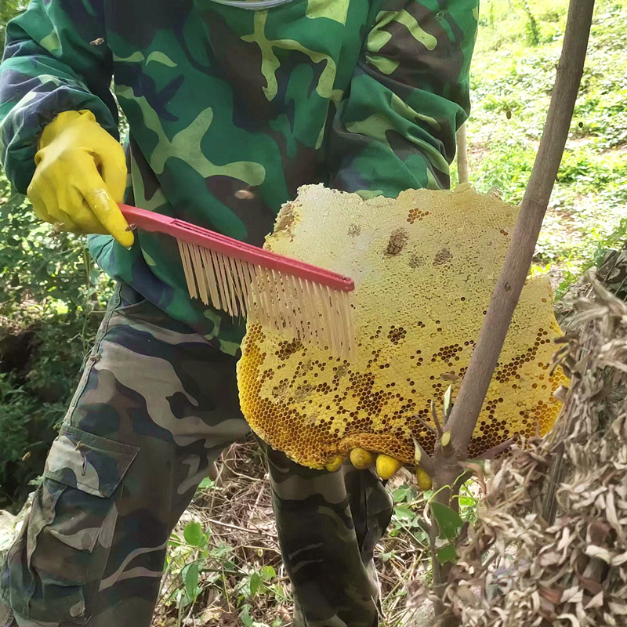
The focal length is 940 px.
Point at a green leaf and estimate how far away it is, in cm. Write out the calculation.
Location: (192, 581)
Edges: (191, 599), (192, 562)
Apparent size = sqrt((192 - 191)**2 + (599 - 562)**2) = 37 px
True size ~ 5.9 cm
Depth = focal length * true size / apparent size = 940 * 5.9 / 37 = 149.9 cm
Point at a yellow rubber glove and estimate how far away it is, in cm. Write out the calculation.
Location: (80, 178)
Edges: (61, 114), (122, 245)
Apparent size = sqrt((122 - 61)**2 + (245 - 114)**2) = 145 px
True size ~ 16.6 cm
Depth = focal length * true size / apparent size = 940 * 16.6 / 145 = 107.6 cm
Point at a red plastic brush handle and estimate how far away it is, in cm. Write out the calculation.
Location: (233, 247)
Edges: (120, 207), (353, 287)
Apparent size = sqrt((353 - 120)**2 + (287 - 207)**2) = 246 px
True size ~ 25.7 cm
Depth = focal length * true size / apparent size = 940 * 25.7 / 246 = 98.2 cm
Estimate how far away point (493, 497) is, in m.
0.722
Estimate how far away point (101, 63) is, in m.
1.231
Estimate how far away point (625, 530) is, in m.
0.656
